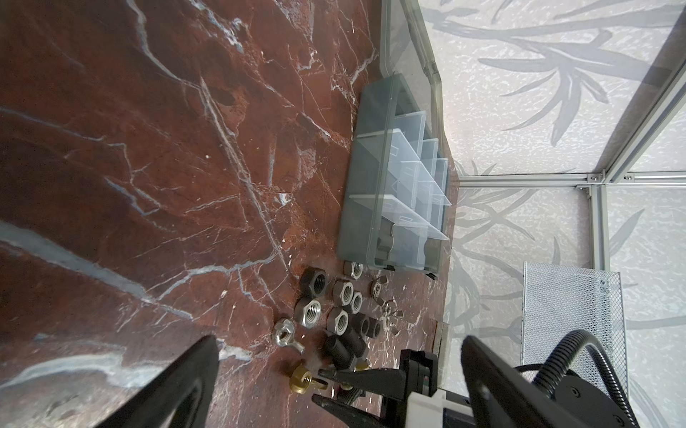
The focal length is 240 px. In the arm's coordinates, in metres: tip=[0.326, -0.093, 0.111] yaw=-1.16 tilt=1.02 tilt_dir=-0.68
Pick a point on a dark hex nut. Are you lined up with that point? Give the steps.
Dark hex nut: pixel (313, 280)
Spot straight below the gripper: (204, 294)
Error right in the picture ≈ 0.087 m
Error up in the picture ≈ -0.012 m, after correcting for the viewing angle (in raw pixels, the point is above the landing spot)
Picture right, in the arm's axes = (cos(yaw), sin(yaw)) = (cos(-1.16), sin(-1.16)) = (0.399, -0.917)
Picture up, in the arm's axes = (-sin(yaw), cos(yaw)) = (0.917, 0.399)
Move = error right * picture right + error up * picture up = 0.087 * (0.399, -0.917) + (-0.012) * (0.917, 0.399) = (0.024, -0.085) m
New position = tip + move = (0.326, -0.093) + (0.024, -0.085) = (0.350, -0.178) m
Length of the move = sqrt(0.024^2 + (-0.085)^2) = 0.088 m
Lined up (within 0.02 m)? 0.088 >= 0.02, so no
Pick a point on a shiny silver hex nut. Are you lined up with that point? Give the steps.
Shiny silver hex nut: pixel (344, 290)
Spot straight below the gripper: (204, 294)
Error right in the picture ≈ 0.146 m
Error up in the picture ≈ -0.040 m
Picture right, in the arm's axes = (cos(yaw), sin(yaw)) = (cos(-1.16), sin(-1.16)) = (0.399, -0.917)
Picture up, in the arm's axes = (-sin(yaw), cos(yaw)) = (0.917, 0.399)
Move = error right * picture right + error up * picture up = 0.146 * (0.399, -0.917) + (-0.040) * (0.917, 0.399) = (0.022, -0.150) m
New position = tip + move = (0.326, -0.093) + (0.022, -0.150) = (0.348, -0.243) m
Length of the move = sqrt(0.022^2 + (-0.150)^2) = 0.152 m
Lined up (within 0.02 m)? 0.152 >= 0.02, so no
